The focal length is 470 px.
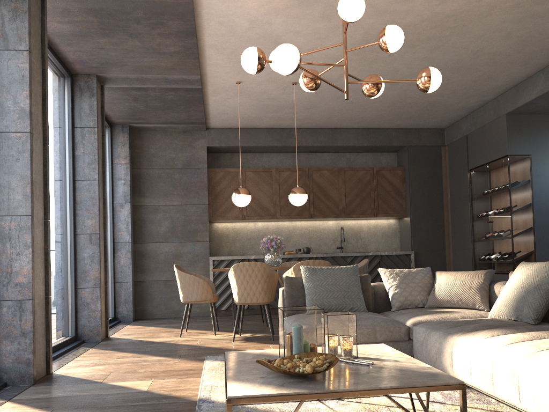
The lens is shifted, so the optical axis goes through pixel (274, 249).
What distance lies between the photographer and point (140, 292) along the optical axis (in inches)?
295

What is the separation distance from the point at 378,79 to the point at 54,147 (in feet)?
10.6

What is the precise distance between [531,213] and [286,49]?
496 cm

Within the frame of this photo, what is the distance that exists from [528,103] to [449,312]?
3.81 metres

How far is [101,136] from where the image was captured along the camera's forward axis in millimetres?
5639

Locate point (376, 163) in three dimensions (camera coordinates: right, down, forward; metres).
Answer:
(1.83, -1.54, 8.52)

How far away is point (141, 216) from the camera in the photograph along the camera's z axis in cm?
754

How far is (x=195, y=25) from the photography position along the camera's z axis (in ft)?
14.5

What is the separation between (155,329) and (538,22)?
5463 millimetres

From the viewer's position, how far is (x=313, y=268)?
4.16 metres

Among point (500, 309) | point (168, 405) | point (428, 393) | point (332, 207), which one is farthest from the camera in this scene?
point (332, 207)

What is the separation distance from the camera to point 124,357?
4.29 m

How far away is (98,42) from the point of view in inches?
181

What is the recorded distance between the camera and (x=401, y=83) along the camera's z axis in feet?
19.8

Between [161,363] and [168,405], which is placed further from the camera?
[161,363]

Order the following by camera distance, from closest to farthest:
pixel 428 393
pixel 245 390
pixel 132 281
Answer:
pixel 245 390
pixel 428 393
pixel 132 281

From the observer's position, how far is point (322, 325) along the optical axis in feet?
7.40

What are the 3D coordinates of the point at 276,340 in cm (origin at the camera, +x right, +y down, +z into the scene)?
(3, 96, 496)

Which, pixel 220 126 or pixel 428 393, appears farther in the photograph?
pixel 220 126

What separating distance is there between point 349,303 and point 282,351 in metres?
1.74

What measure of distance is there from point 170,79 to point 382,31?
9.71 feet

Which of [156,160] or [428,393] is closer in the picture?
[428,393]

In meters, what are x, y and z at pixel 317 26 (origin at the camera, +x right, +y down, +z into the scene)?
(0.41, -2.13, 4.51)
